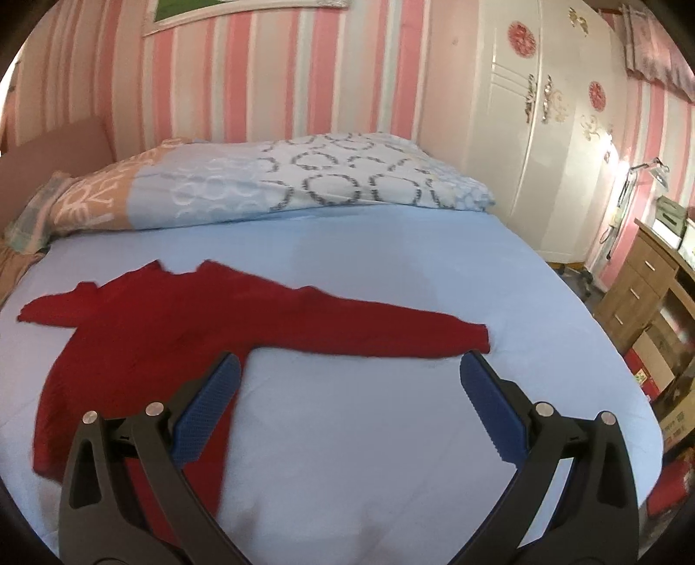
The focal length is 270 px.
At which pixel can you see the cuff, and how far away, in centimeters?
(474, 338), 41.4 centimeters

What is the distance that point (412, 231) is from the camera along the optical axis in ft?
2.343

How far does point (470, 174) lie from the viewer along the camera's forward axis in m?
1.138

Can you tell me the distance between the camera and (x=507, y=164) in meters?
1.111

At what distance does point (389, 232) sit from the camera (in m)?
0.704

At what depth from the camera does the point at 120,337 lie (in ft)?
1.133

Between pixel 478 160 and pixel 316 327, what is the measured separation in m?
1.155

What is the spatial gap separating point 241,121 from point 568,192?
212.3cm

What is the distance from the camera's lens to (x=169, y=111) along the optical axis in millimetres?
1188

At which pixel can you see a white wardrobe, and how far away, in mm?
[520,131], 1002 mm

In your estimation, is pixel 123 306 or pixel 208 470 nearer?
pixel 208 470

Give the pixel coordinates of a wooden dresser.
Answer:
(643,286)

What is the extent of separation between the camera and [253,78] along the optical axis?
1203 millimetres

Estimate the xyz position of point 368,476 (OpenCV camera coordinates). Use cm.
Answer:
(2.3, 22.4, 24.4)

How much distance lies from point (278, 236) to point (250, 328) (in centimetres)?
32.6

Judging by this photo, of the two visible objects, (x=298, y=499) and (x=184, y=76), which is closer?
(x=298, y=499)

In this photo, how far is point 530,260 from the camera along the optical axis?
639mm

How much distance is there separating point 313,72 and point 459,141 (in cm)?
94.2

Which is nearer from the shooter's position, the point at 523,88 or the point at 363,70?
the point at 523,88

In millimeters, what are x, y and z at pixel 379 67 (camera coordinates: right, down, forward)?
(196, -1294, 1258)
